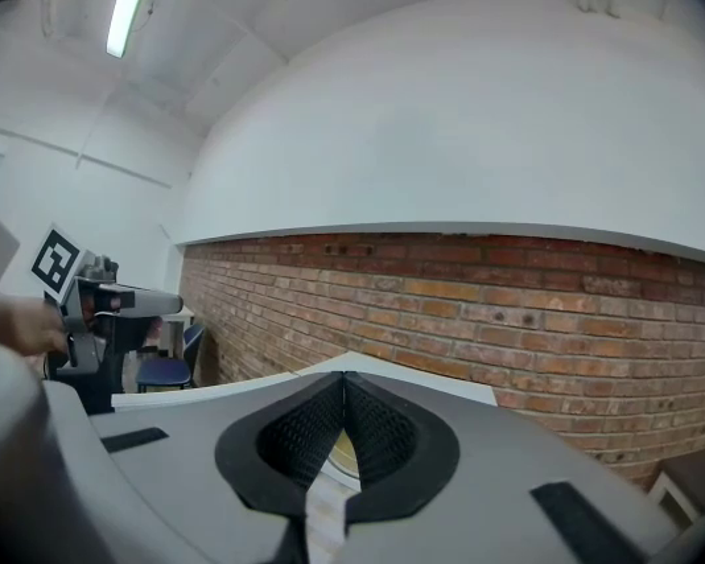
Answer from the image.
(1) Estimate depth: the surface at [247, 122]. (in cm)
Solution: It's 124.4 cm away.
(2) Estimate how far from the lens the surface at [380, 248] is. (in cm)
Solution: About 71.3 cm.
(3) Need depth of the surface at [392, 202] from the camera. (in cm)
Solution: The surface at [392, 202] sits about 55.8 cm away.
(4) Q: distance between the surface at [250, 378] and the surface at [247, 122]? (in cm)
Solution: Just about 191.3 cm.
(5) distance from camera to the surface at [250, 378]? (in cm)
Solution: The depth is 103.5 cm.
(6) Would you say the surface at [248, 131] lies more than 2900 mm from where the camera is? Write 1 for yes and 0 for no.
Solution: 0
